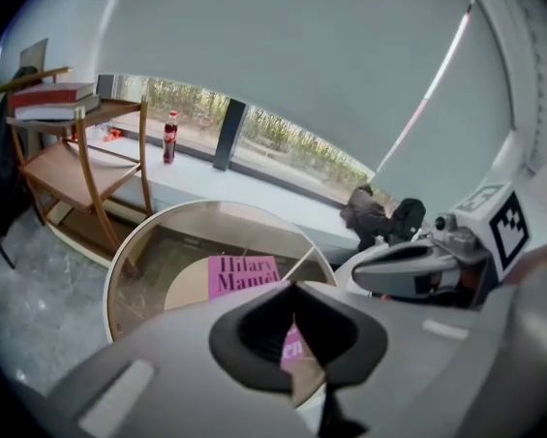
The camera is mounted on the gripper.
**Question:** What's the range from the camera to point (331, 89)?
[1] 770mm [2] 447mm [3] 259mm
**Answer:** 2

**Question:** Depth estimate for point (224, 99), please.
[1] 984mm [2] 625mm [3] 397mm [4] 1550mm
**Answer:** 2

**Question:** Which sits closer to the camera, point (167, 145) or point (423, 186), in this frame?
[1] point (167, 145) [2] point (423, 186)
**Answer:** 1

